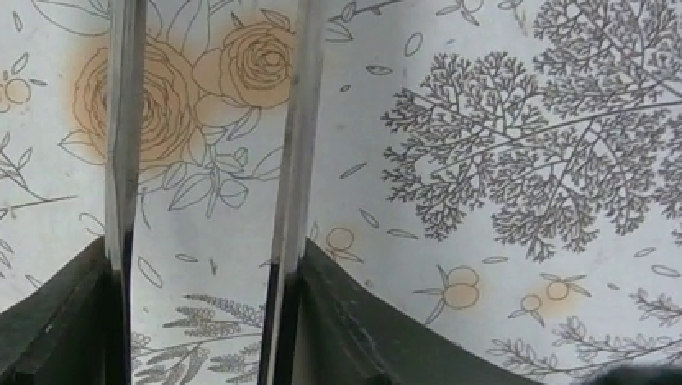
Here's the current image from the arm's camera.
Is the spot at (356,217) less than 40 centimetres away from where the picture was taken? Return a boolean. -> true
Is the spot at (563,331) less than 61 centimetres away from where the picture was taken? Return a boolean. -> true
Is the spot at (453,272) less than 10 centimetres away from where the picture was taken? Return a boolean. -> false
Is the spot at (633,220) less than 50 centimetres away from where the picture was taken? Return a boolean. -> true
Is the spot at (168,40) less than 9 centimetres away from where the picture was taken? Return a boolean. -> false
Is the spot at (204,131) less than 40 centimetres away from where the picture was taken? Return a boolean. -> true
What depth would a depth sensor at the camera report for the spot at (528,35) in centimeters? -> 21.8
